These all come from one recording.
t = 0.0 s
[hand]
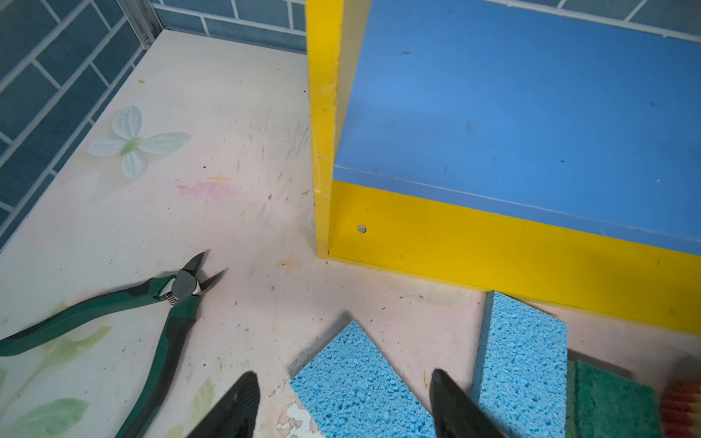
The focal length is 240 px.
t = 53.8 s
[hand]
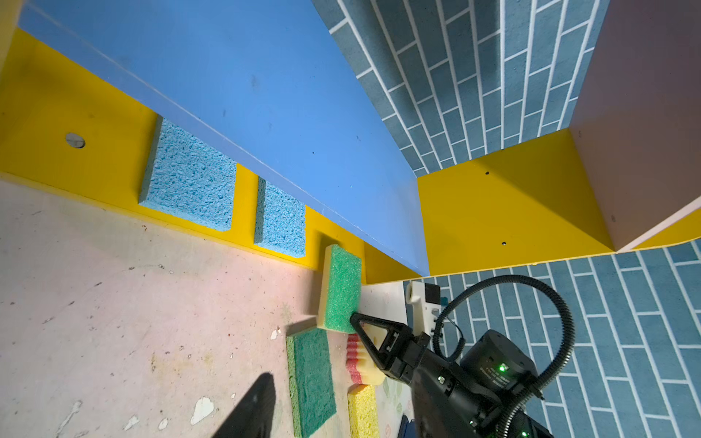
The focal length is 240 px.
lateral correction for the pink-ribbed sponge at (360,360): right
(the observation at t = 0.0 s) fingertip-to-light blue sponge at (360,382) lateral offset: 0.8 inches right
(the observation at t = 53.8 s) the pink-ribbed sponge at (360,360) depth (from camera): 16.0 inches
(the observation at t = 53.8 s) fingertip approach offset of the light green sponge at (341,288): 9.0 inches
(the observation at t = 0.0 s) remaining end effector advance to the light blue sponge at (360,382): 3.1 inches
